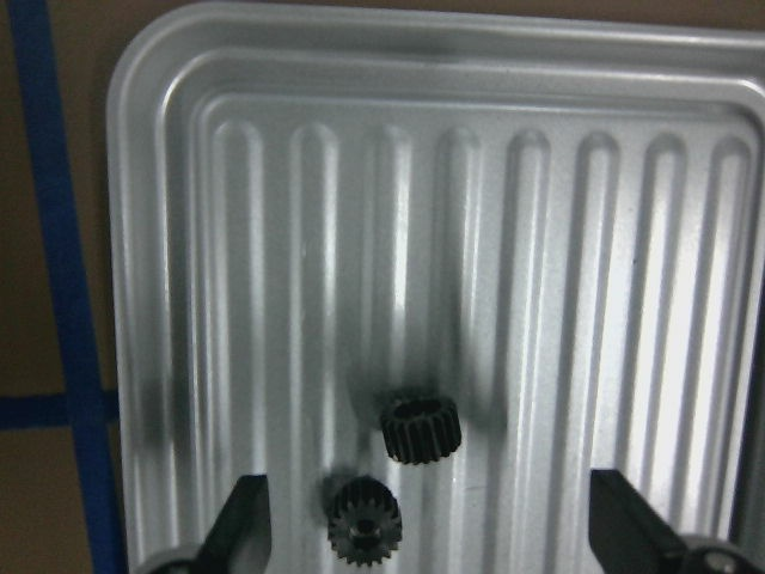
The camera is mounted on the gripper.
The TCP must translate sideways to align with the metal tray located at (669, 238), by 7.6 cm to the right.
To be aimed dead at the metal tray located at (669, 238), I should move in my camera view up.
I need to move sideways to line up with the black gear located at (417, 428), and the move is 0.3 cm to the left.
